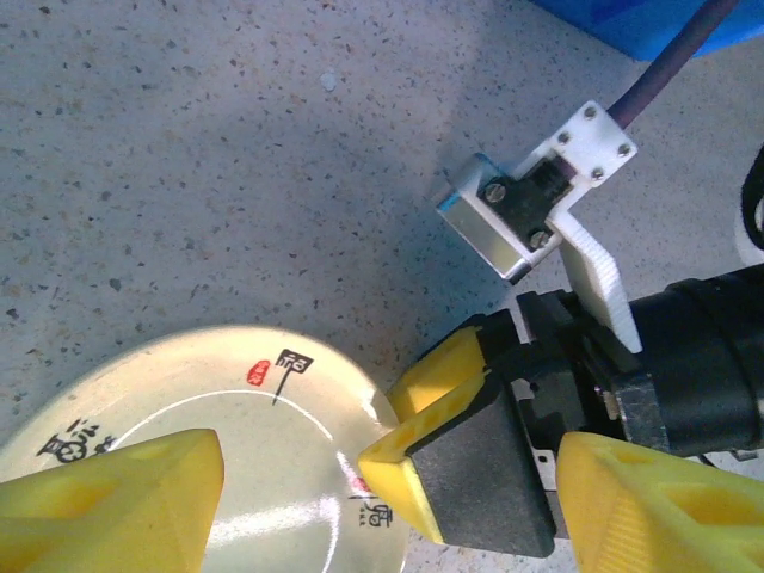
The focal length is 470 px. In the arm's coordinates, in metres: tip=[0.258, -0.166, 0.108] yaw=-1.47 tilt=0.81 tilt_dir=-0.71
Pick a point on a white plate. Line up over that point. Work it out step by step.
White plate: pixel (293, 411)
Going straight down, the gripper lands at: (236, 390)
Error right in the picture ~ 0.023 m
Error up in the picture ~ -0.011 m
Picture right, in the arm's axes = (cos(yaw), sin(yaw)) = (cos(-1.47), sin(-1.47)) = (0.101, -0.995)
Picture up, in the arm's axes = (-sin(yaw), cos(yaw)) = (0.995, 0.101)
Move = error right * picture right + error up * picture up = 0.023 * (0.101, -0.995) + (-0.011) * (0.995, 0.101) = (-0.009, -0.024) m
New position = tip + move = (0.258, -0.166) + (-0.009, -0.024) = (0.249, -0.190) m
Distance to move = sqrt((-0.009)**2 + (-0.024)**2) = 0.026 m
Already lined up (within 0.02 m)? 0.026 >= 0.02, so no
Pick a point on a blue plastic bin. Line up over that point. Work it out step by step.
Blue plastic bin: pixel (638, 26)
Going straight down, the gripper lands at: (236, 390)
Error right in the picture ~ 0.240 m
Error up in the picture ~ 0.208 m
Picture right, in the arm's axes = (cos(yaw), sin(yaw)) = (cos(-1.47), sin(-1.47)) = (0.101, -0.995)
Picture up, in the arm's axes = (-sin(yaw), cos(yaw)) = (0.995, 0.101)
Move = error right * picture right + error up * picture up = 0.240 * (0.101, -0.995) + 0.208 * (0.995, 0.101) = (0.231, -0.218) m
New position = tip + move = (0.258, -0.166) + (0.231, -0.218) = (0.489, -0.384) m
Distance to move = sqrt(0.231**2 + (-0.218)**2) = 0.318 m
Already lined up (within 0.02 m)? 0.318 >= 0.02, so no
